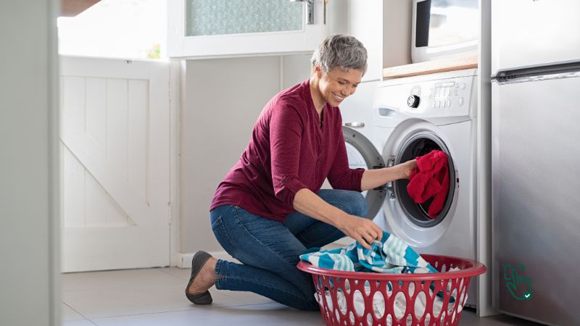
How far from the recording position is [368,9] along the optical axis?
2.84 meters

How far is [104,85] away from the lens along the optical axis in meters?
3.14

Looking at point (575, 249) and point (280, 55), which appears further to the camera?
point (280, 55)

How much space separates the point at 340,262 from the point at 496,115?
25.8 inches

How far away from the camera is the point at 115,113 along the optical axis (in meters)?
3.16

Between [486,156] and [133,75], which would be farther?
[133,75]

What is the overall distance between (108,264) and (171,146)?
60 cm

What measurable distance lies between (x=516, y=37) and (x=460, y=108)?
11.1 inches

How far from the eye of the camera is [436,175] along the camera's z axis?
226cm

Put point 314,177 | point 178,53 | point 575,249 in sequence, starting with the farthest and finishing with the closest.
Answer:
point 178,53
point 314,177
point 575,249

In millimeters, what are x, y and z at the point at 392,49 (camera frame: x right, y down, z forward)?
(403, -446, 2760)

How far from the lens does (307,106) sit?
2.14m

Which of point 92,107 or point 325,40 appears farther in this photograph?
point 92,107

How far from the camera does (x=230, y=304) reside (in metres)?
2.41

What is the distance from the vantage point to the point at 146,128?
322 cm

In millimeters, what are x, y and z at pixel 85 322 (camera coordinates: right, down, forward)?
(-627, 487, 2150)

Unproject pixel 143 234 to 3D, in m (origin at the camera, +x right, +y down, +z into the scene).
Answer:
(-0.67, 0.33, 3.22)

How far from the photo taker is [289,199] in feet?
6.51

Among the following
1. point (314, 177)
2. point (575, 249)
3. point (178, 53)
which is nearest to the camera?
point (575, 249)

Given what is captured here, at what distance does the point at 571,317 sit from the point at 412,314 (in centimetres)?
45

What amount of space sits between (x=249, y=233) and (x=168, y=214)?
1.14 m

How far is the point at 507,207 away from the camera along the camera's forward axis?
207 cm

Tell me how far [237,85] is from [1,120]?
7.88 ft
